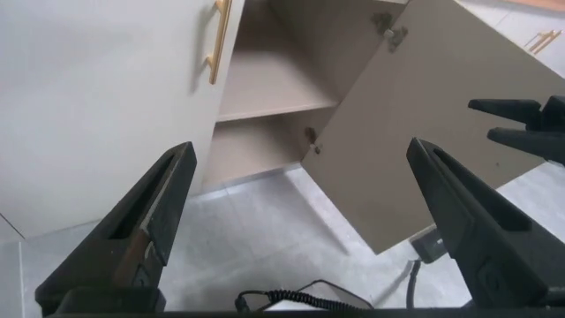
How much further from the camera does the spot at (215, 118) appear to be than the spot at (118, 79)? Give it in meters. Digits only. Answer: 0.180
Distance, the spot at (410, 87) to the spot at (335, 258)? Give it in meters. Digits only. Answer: 0.639
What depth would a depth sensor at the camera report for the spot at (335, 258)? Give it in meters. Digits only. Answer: 1.008
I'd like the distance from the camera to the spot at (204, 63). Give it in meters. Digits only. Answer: 0.460
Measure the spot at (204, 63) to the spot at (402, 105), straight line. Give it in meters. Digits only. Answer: 0.440
